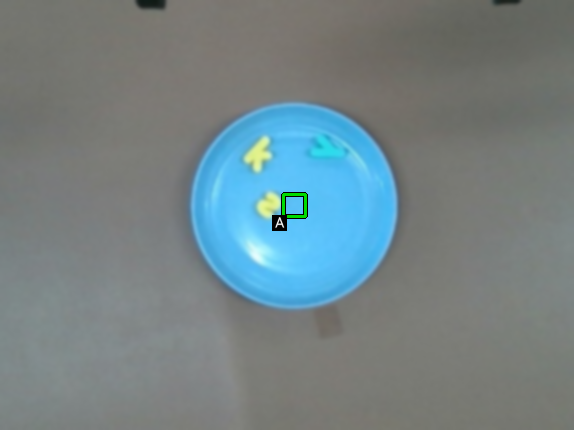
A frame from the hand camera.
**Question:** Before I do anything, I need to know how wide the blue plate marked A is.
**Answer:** 20.0 cm

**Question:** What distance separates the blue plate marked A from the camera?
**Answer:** 54.4 cm

